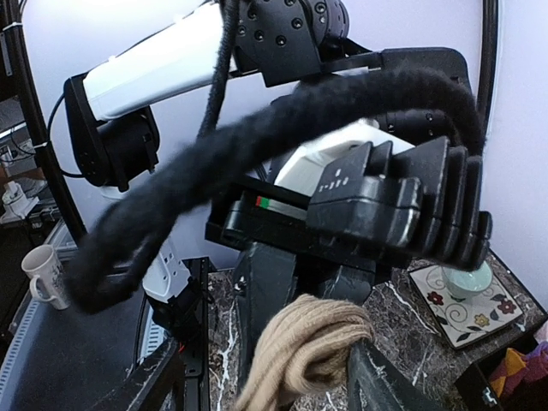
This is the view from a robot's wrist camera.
<question>Say the depth of point x=15, y=218.</question>
<answer>88.2 centimetres</answer>
<question>Is point x=365, y=68 nearer to the point the photo was taken from than point x=485, y=46?</question>
<answer>Yes</answer>
<question>depth from camera for point x=236, y=349</question>
<answer>48.0 centimetres</answer>
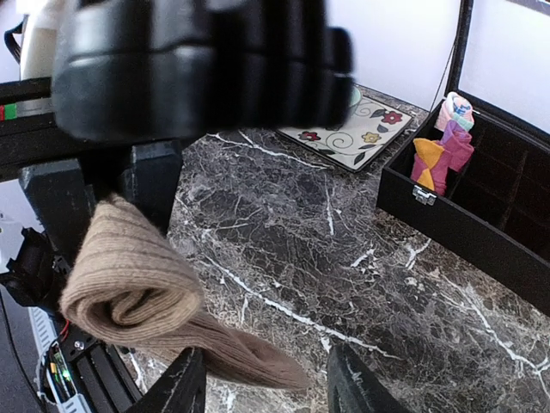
<question>Say the depth of point x=204, y=264.</question>
<answer>39.3 centimetres</answer>
<question>Is point x=360, y=33 nearer to the point the photo was taken from than point x=216, y=194?</question>
<answer>No</answer>
<question>depth from camera for point x=366, y=104</question>
<answer>56.4 centimetres</answer>
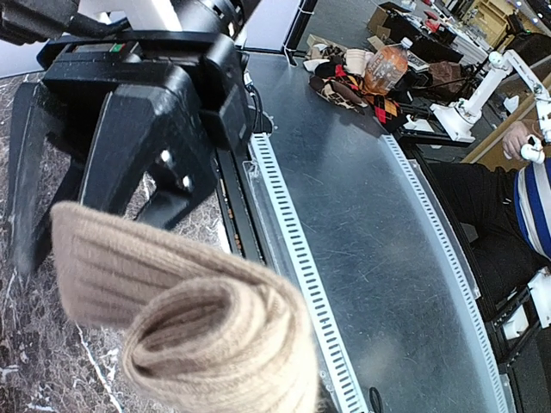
<question>Say the depth of point x=125, y=77.</question>
<answer>8.1 centimetres</answer>
<question>Is point x=149, y=83 nearer to the point the photo was taken from than point x=152, y=218?</question>
<answer>Yes</answer>
<question>depth from camera for point x=505, y=338</question>
<answer>51.7 centimetres</answer>
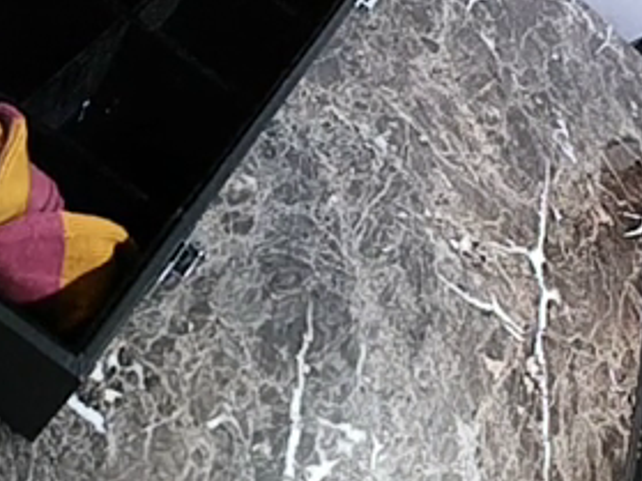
<question>Say the depth of point x=37, y=120.</question>
<answer>30.2 centimetres</answer>
<question>Is point x=629, y=272 nearer to the point the photo was taken from than point x=107, y=420?</question>
<answer>No</answer>
<question>depth from camera for point x=574, y=263</question>
<answer>54.7 centimetres</answer>
